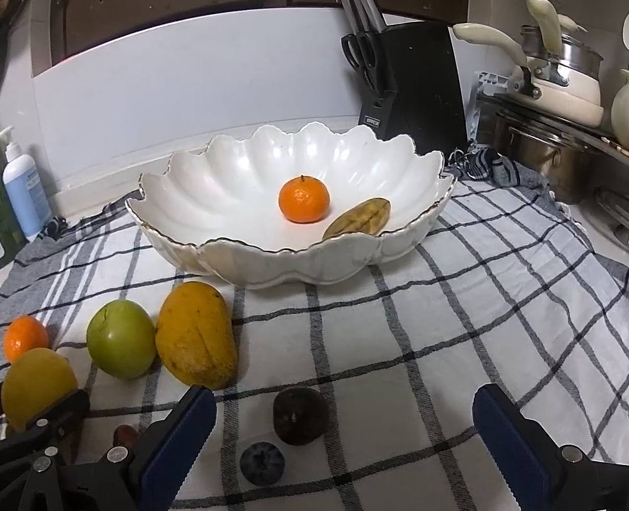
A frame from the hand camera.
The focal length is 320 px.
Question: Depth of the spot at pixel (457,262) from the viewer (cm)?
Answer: 25.4

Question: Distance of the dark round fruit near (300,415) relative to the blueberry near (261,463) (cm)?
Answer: 3.0

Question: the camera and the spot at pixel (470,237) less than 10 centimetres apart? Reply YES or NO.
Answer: NO

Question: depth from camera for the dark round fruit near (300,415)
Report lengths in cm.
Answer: 13.1

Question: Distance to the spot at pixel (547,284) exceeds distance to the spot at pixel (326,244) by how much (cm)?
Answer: 6.5

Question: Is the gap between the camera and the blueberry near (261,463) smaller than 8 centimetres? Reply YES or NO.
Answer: NO

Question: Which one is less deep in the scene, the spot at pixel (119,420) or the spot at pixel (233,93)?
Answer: spot at pixel (119,420)

